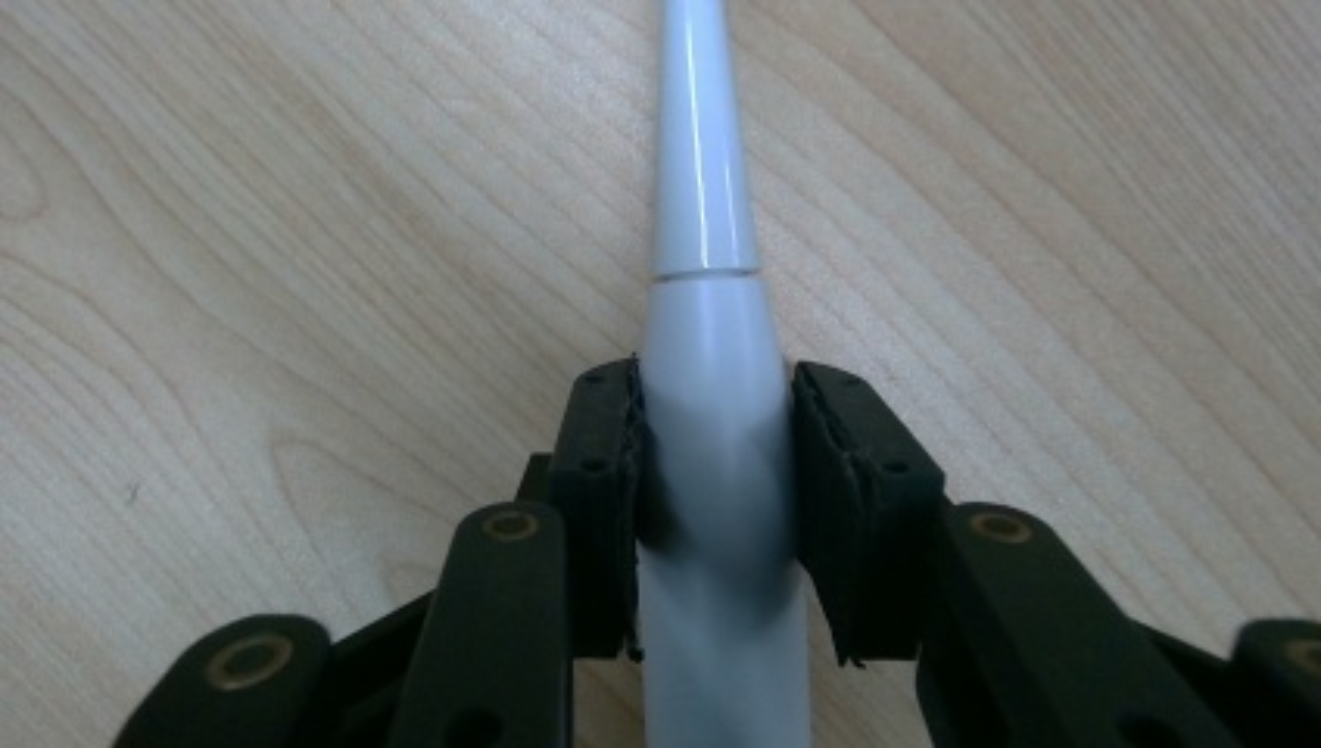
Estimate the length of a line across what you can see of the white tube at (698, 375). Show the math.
True size ≈ 1.8 cm
Edges: (643, 377), (783, 372)
Apparent size = √((783 - 643)² + (377 - 372)²) = 140 px
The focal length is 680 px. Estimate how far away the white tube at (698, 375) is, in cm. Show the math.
Distance from the camera = focal length · true size / apparent size = 680 · 1.8 / 140 = 8.7 cm
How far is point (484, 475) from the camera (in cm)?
11.3
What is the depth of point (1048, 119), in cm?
10.9
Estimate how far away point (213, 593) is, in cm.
11.4
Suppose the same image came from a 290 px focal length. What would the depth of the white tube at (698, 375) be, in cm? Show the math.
Distance from the camera = focal length · true size / apparent size = 290 · 1.8 / 140 = 3.7 cm
